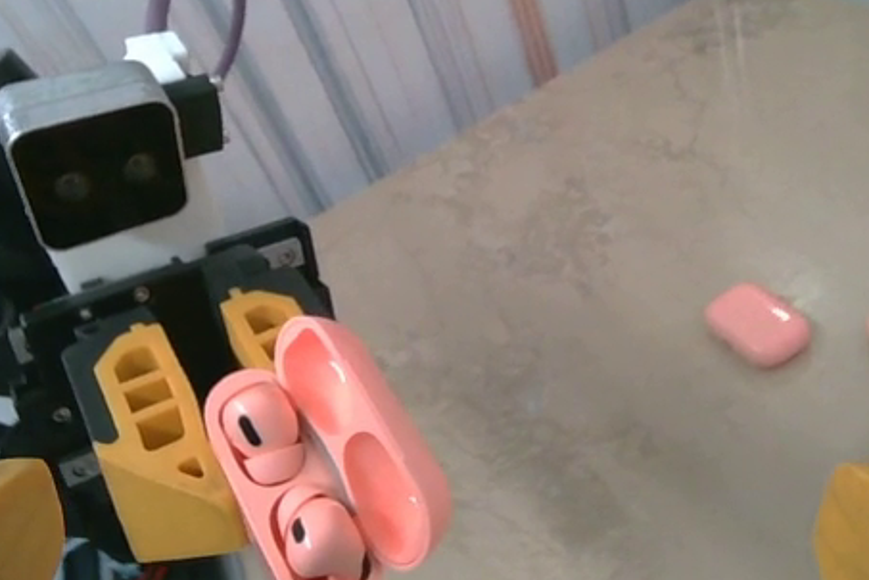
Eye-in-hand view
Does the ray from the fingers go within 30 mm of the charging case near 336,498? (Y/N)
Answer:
N.
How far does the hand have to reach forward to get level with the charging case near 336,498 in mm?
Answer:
49 mm.
